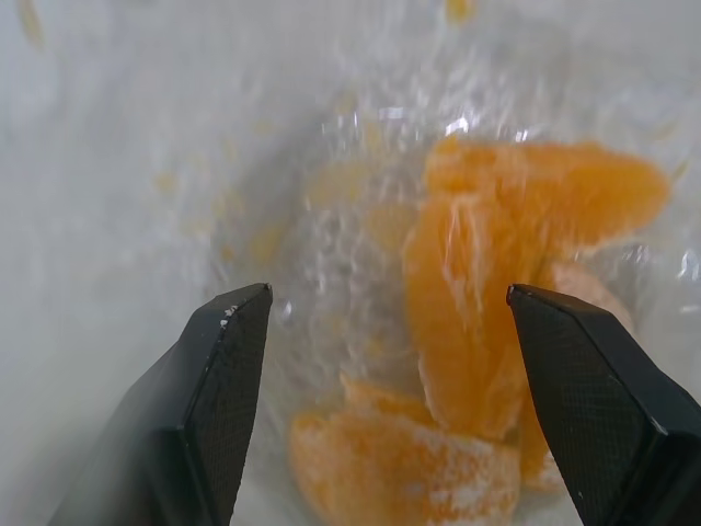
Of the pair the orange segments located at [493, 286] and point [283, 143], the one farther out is point [283, 143].
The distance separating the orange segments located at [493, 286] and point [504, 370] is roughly 2.1 cm.
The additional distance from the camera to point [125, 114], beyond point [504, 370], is 2.4 cm.
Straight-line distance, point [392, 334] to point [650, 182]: 7.9 cm.
